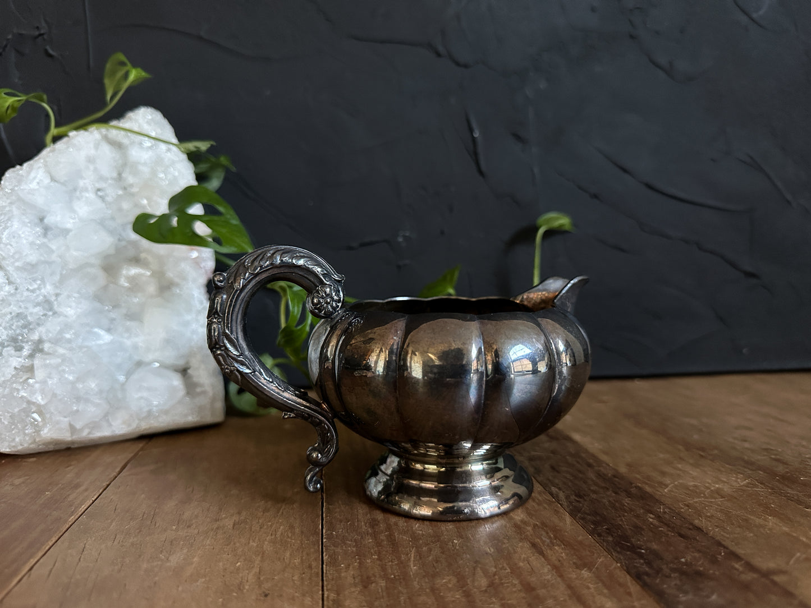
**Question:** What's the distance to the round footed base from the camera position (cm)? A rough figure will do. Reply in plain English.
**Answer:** Roughly 31 cm.

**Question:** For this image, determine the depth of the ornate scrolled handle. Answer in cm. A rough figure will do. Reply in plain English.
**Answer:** 31 cm or so.

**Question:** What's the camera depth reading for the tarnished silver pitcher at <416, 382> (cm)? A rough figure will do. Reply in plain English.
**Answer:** 29 cm.

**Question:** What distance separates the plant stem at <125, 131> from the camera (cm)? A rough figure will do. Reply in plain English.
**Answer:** Somewhere near 40 cm.

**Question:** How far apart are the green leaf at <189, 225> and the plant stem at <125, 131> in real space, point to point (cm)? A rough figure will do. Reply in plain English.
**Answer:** About 8 cm.

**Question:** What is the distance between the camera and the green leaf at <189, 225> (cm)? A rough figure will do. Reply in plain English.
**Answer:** Looks like 36 cm.

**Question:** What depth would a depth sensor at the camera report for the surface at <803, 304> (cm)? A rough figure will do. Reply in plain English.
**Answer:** It's about 53 cm away.

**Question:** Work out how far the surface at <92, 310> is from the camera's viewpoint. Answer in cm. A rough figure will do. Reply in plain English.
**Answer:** Depth: 39 cm.

